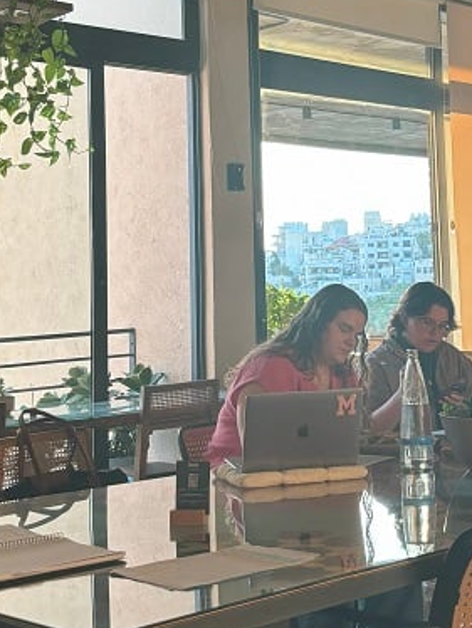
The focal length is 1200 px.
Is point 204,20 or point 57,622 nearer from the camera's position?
point 57,622

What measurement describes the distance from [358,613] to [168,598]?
2.85ft

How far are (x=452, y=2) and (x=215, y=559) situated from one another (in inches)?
287

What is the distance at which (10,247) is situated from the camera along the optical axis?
6.68m

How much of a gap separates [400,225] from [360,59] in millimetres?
1284

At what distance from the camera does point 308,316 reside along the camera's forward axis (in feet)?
12.8

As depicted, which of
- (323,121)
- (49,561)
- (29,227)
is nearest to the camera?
(49,561)

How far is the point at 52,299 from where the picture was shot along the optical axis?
6.92 metres

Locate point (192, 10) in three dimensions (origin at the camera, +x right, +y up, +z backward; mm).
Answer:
(-279, 1904, -7422)

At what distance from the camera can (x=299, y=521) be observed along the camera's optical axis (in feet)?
8.77

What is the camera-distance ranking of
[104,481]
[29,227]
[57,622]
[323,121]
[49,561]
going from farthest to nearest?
[323,121] > [29,227] > [104,481] > [49,561] > [57,622]

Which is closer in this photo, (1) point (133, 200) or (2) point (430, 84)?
(1) point (133, 200)

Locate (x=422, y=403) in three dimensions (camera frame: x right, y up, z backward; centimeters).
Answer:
(52, -25, -337)

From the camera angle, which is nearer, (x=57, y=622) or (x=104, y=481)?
(x=57, y=622)

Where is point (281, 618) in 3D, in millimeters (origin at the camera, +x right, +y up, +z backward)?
(78, -497, -2050)

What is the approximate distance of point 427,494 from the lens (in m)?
2.95

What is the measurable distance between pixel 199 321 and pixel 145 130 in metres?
1.22

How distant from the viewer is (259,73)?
25.4 feet

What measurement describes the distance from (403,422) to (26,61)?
6.98 feet

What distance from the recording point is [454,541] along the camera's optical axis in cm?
230

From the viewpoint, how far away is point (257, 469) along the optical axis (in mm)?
3139

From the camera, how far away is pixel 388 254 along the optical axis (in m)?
8.78

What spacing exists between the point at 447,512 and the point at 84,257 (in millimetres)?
4587
